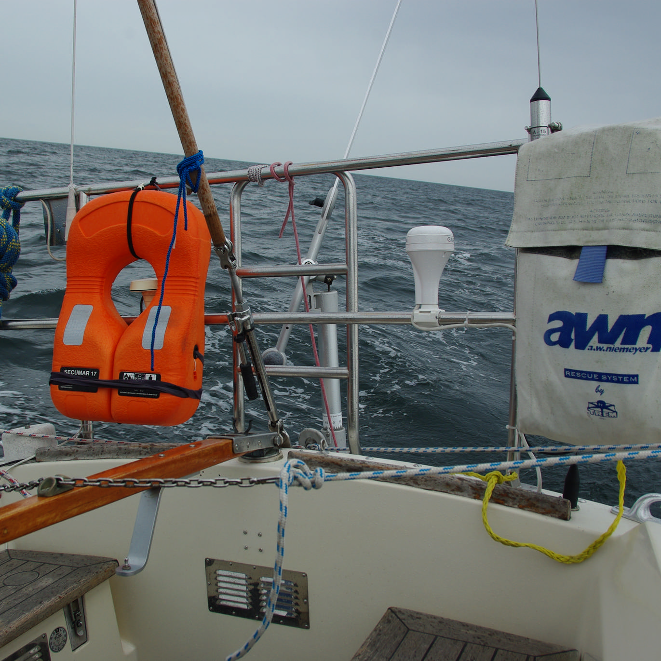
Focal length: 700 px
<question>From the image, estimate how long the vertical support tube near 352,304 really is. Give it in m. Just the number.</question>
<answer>0.64</answer>
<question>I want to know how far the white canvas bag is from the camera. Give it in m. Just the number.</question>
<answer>1.10</answer>
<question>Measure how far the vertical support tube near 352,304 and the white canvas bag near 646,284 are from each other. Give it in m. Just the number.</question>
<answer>0.65</answer>
